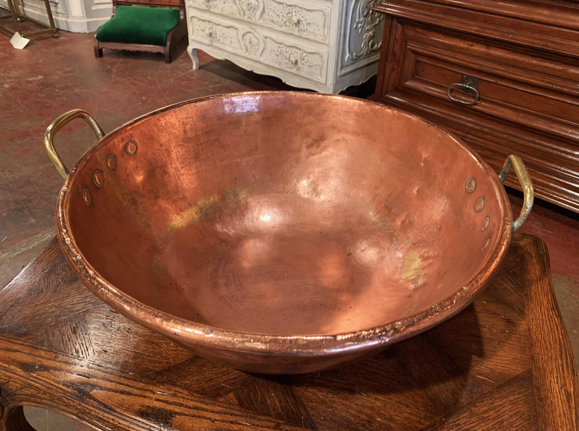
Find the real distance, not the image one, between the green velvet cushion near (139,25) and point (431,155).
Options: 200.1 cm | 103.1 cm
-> 200.1 cm
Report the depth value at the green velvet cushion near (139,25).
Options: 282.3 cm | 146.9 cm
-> 282.3 cm
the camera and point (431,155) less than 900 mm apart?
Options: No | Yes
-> No
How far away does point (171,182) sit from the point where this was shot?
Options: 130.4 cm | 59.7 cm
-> 130.4 cm
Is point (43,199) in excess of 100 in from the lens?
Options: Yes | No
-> No
